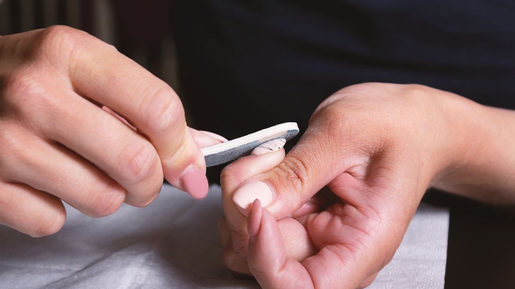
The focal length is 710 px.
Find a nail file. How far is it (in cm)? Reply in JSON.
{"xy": [247, 144], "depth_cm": 28.4}
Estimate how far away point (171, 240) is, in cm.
33.1
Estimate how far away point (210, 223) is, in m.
0.35
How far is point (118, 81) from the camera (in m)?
0.24
